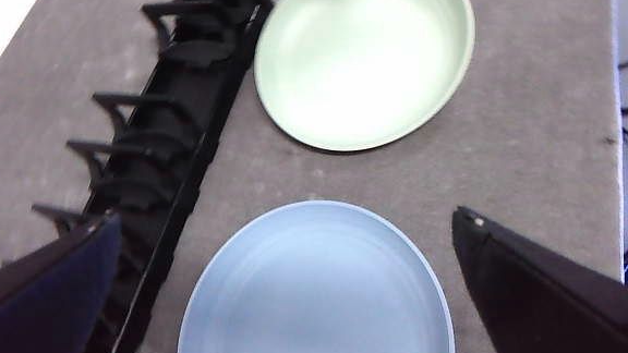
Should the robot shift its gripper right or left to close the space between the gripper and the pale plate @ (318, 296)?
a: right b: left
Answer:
a
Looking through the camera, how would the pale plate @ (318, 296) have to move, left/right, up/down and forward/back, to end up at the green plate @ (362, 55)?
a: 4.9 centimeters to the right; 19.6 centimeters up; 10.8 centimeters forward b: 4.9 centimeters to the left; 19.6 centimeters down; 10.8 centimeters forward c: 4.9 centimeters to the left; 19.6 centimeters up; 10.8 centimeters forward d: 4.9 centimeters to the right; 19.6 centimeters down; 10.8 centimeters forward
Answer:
a
